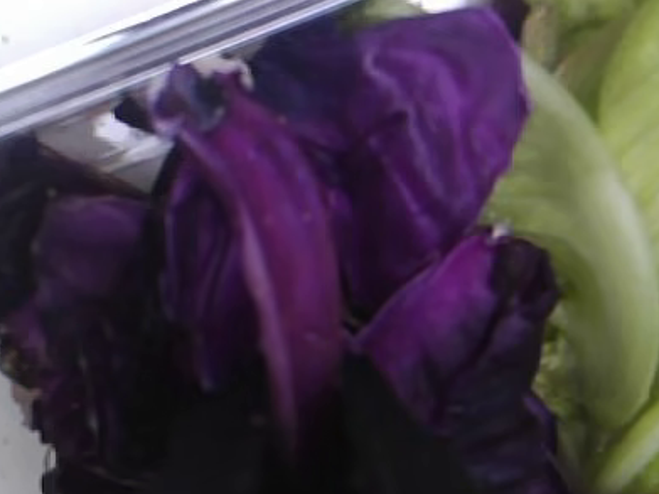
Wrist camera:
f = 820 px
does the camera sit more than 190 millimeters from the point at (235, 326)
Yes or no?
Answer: No.
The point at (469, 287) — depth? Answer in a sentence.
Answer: From the viewpoint of this photo, the point at (469, 287) is 140 millimeters away.
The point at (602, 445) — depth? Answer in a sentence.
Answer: By my estimate, the point at (602, 445) is 155 millimeters from the camera.
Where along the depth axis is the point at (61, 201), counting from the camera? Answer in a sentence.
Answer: From the lens, the point at (61, 201) is about 128 millimeters away.
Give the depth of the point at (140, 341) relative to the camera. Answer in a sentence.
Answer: The point at (140, 341) has a depth from the camera of 133 millimeters.
